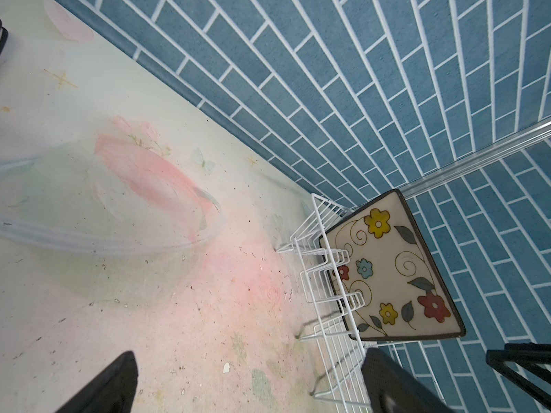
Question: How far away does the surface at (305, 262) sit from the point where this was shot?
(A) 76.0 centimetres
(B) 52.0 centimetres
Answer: (B) 52.0 centimetres

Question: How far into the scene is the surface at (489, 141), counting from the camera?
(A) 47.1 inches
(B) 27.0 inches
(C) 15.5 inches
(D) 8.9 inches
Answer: (B) 27.0 inches

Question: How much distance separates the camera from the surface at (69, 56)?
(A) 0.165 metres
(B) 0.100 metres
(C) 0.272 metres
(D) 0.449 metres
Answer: (C) 0.272 metres

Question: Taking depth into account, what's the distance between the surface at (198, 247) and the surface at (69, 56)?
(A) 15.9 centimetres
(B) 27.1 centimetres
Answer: (B) 27.1 centimetres

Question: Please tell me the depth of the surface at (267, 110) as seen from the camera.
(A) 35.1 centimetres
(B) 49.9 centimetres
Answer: (B) 49.9 centimetres

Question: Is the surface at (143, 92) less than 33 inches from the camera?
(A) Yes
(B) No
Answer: (A) Yes

